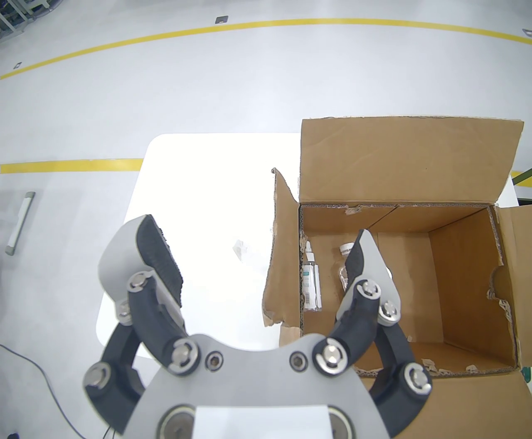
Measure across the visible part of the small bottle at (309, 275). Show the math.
True size ≈ 14.3 cm
Opposite edges: (307, 241), (313, 311)
Size in the image = √((313 − 307)² + (311 − 241)²) = 70 px
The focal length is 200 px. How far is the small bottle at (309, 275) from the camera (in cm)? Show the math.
Distance from the camera = focal length × true size / size in the image = 200 × 14.3 / 70 = 40.9 cm
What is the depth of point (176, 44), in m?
1.696
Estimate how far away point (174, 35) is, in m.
1.742
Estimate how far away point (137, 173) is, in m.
1.312
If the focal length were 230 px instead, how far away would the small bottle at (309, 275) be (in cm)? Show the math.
Distance from the camera = focal length × true size / size in the image = 230 × 14.3 / 70 = 47.0 cm
